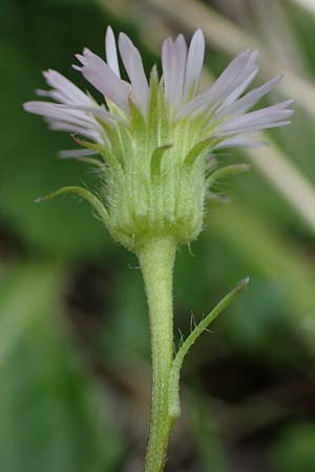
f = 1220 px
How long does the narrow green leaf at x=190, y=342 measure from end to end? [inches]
0.5
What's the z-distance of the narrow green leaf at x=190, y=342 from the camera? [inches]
3.7
